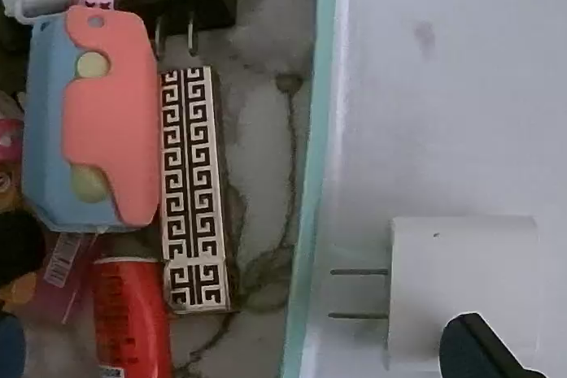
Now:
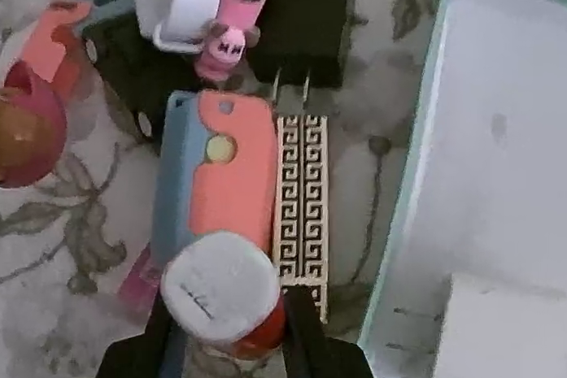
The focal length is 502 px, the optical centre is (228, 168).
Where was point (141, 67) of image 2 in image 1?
[15, 48]
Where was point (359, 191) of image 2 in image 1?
[273, 138]
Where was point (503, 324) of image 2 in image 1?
[465, 271]
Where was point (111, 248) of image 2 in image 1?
hidden
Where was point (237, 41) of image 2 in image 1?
out of view
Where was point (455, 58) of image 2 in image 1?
out of view
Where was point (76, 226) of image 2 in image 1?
out of view
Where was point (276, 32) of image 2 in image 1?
out of view
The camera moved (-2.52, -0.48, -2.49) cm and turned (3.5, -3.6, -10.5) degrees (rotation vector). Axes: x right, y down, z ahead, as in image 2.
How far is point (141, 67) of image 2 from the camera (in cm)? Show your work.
In image 1: (15, 48)
Lens distortion: too large to triangulate
Depth by eye: about 19.9 cm
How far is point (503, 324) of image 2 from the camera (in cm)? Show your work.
In image 1: (465, 271)
Lens distortion: too large to triangulate
Depth by eye: about 13.4 cm
